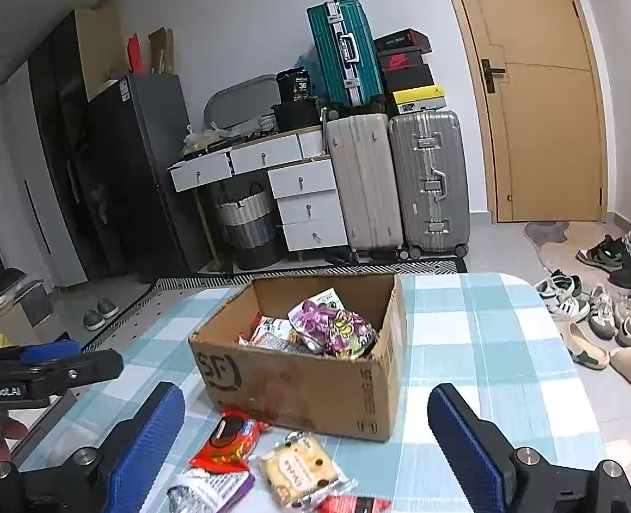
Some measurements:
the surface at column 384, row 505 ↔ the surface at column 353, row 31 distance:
1.795 m
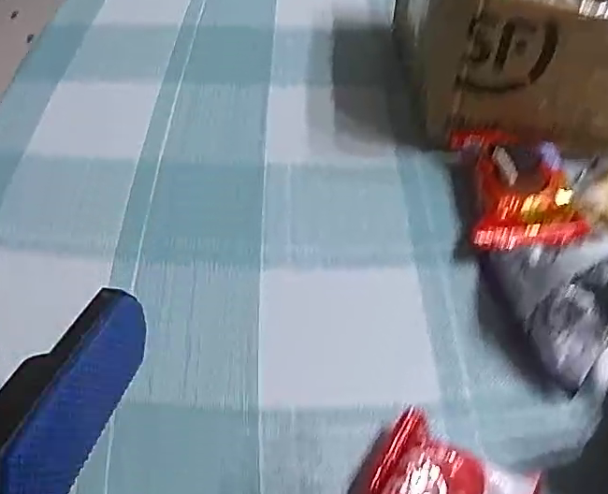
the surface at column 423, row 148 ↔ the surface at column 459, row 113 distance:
0.038 m
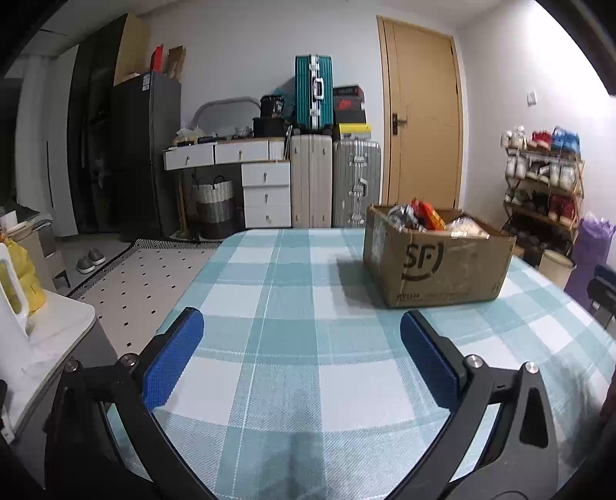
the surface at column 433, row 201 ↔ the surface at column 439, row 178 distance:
0.261 m
